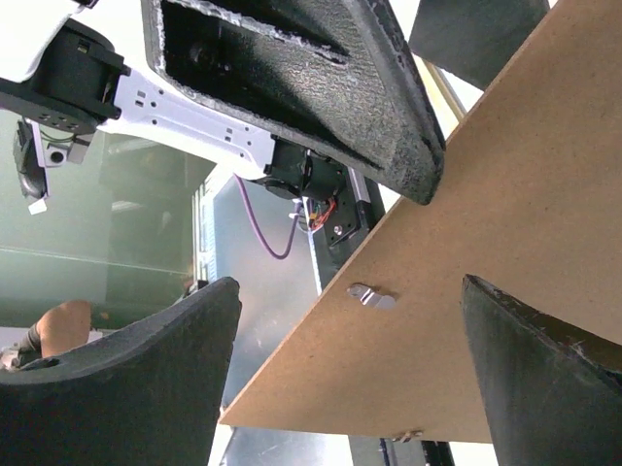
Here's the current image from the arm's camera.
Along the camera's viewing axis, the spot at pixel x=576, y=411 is 69 millimetres out.
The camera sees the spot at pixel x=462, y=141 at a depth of 121 millimetres.
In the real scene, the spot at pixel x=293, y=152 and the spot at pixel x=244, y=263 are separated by 361 millimetres, point to point.
